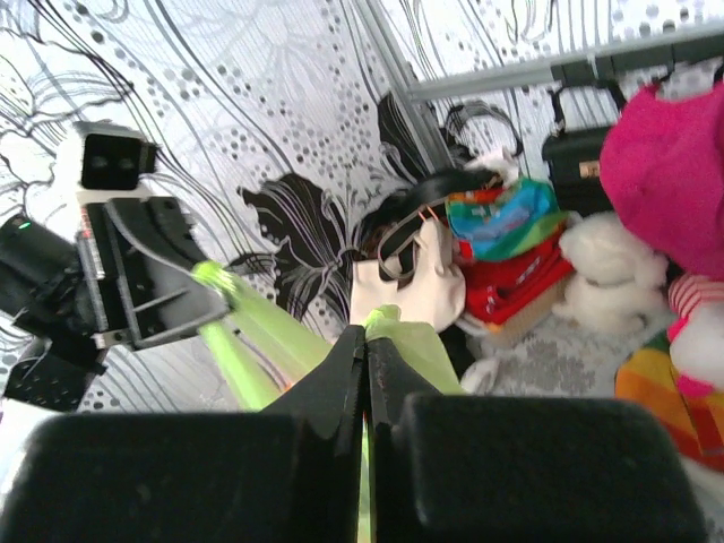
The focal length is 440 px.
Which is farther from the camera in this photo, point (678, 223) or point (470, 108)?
point (470, 108)

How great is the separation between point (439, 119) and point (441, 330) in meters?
0.452

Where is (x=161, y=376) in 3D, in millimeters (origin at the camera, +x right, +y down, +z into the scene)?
(-385, 187, 832)

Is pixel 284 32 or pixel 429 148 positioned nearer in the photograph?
pixel 284 32

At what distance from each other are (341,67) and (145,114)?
0.377m

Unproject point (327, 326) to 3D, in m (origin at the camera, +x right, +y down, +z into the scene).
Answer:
(-0.083, 0.111, 1.006)

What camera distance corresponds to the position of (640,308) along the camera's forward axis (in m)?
0.678

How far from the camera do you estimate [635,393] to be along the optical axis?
58.4 cm

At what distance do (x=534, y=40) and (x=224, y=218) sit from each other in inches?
23.37

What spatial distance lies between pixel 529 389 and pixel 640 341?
0.192 meters

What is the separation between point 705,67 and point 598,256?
25.4cm

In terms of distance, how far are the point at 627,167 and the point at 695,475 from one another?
1.182 ft

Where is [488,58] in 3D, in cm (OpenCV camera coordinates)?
(20.8, -36.7, 72.9)

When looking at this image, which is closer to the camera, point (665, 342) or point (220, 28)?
point (665, 342)

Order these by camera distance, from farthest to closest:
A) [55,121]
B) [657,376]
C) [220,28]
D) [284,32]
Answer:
[284,32] → [220,28] → [55,121] → [657,376]

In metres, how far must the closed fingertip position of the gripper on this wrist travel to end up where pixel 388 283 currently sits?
0.769

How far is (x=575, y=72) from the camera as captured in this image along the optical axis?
576 mm

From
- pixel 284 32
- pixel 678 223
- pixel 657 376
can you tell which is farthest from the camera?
pixel 284 32

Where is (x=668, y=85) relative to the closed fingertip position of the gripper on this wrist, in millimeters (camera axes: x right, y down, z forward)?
(362, -247, 367)

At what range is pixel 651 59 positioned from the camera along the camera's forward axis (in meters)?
0.502

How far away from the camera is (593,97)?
606mm

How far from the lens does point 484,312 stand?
75.4cm

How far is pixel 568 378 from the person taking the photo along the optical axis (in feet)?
2.363

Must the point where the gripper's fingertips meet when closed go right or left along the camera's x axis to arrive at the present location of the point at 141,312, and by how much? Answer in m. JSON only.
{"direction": "left", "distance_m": 0.144}

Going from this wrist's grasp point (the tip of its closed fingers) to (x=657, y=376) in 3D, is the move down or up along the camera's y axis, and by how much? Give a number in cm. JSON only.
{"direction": "down", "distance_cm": 11.5}

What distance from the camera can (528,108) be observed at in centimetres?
74.1

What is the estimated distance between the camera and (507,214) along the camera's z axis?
0.814 meters
